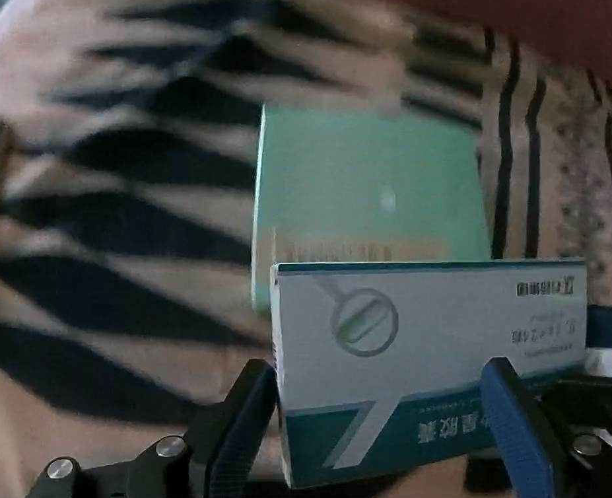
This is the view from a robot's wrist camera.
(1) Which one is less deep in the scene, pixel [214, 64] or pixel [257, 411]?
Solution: pixel [257, 411]
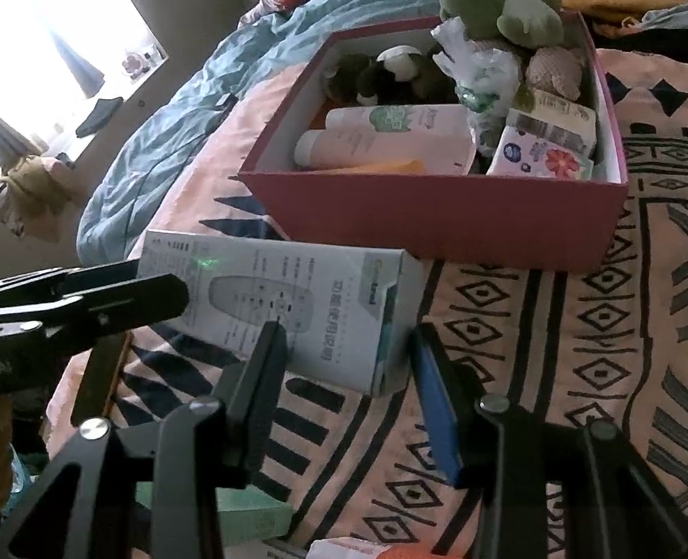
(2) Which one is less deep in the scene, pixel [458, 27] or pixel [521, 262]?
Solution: pixel [458, 27]
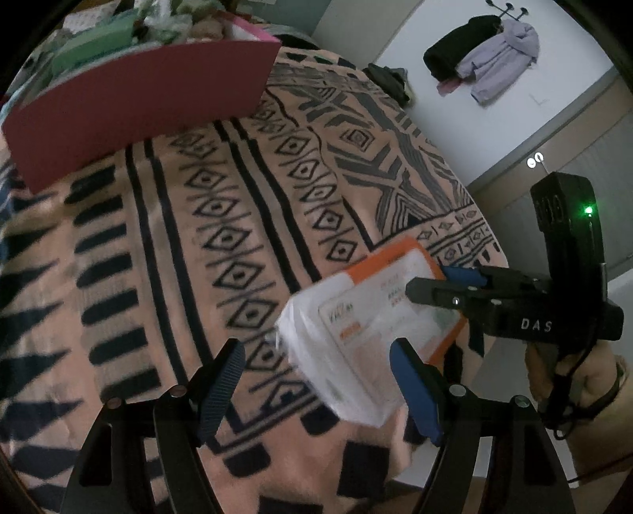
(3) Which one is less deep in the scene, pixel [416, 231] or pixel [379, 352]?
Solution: pixel [379, 352]
